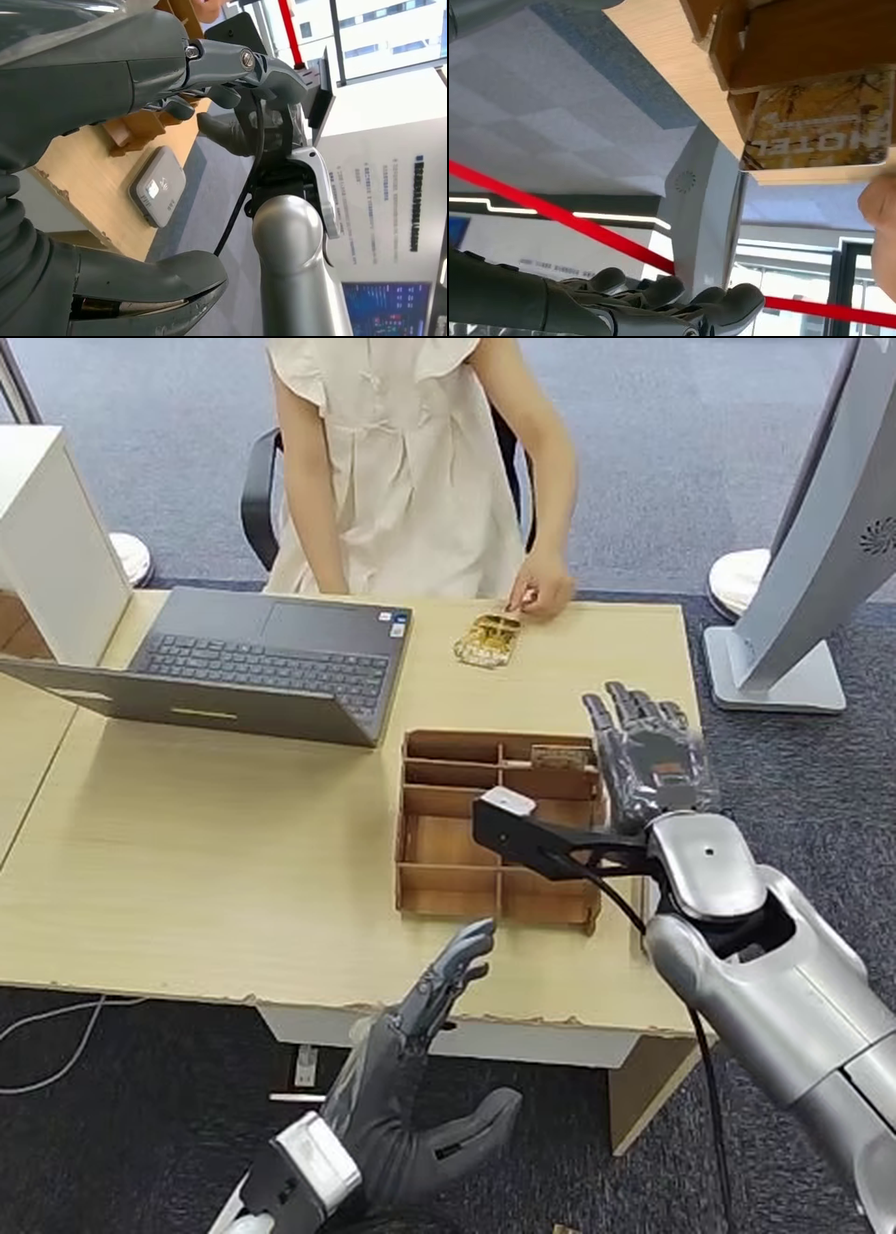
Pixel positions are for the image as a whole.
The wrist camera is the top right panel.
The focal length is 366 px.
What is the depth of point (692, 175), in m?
1.326
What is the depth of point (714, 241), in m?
1.309
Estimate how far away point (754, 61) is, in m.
0.170
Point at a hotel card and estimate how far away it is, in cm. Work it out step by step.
Pixel: (819, 120)
Endpoints: (748, 123), (892, 115)
Apparent size = √((892 - 748)² + (123 - 115)²) = 144 px
True size ≈ 5.4 cm
Distance from the camera = focal length · true size / apparent size = 366 · 5.4 / 144 = 13.7 cm
